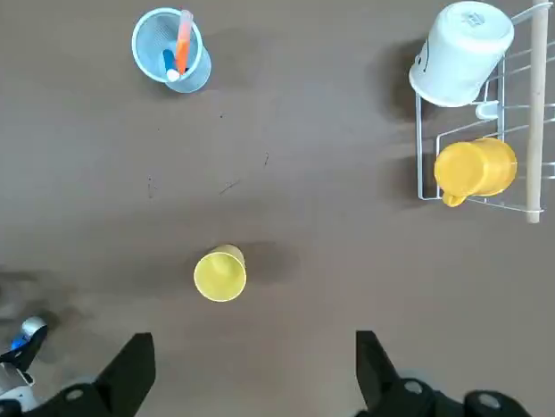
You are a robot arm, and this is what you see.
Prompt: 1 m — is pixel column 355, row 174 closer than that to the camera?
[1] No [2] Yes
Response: 2

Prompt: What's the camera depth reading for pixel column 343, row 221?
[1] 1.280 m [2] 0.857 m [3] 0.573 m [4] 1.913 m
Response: 3

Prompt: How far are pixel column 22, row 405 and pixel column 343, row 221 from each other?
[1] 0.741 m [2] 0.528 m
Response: 2

